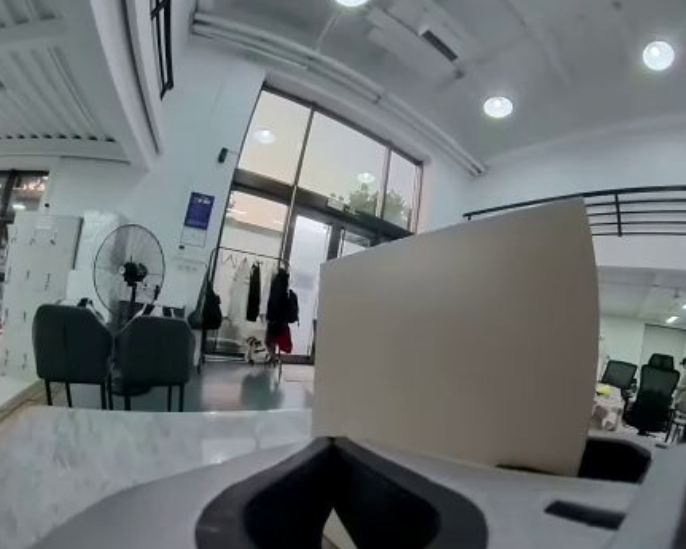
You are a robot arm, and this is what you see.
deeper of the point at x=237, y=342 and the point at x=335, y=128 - The point at x=335, y=128
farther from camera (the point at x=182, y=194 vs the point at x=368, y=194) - The point at x=368, y=194
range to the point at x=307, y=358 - 3.66 m
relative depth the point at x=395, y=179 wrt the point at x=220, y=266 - 1.91 m
